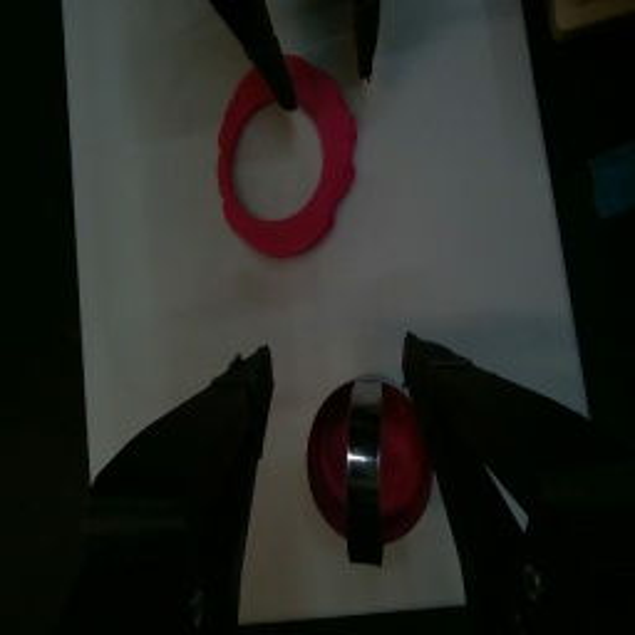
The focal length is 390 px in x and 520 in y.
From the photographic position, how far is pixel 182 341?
0.707 feet

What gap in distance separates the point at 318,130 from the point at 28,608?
10.29 inches

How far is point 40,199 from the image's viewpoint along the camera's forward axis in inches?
9.08

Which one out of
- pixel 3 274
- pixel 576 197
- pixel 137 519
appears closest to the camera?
pixel 137 519

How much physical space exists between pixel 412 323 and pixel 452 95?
9.1 cm

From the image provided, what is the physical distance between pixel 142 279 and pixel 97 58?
105 millimetres

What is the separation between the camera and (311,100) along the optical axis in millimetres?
209

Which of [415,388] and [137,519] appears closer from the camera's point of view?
[137,519]

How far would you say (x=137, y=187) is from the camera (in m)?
0.223

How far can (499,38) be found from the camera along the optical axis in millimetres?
197

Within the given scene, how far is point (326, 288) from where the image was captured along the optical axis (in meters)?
0.206

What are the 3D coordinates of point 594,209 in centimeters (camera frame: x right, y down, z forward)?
(13.6, -4.0, 18.8)

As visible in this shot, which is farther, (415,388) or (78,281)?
(78,281)

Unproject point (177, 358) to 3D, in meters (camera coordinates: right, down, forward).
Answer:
(-0.078, 0.017, 0.216)

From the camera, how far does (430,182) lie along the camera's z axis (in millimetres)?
200

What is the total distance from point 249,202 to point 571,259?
166 mm

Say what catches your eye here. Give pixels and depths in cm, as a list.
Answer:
- cutter (373,465): 15.3 cm

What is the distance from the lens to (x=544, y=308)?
190mm
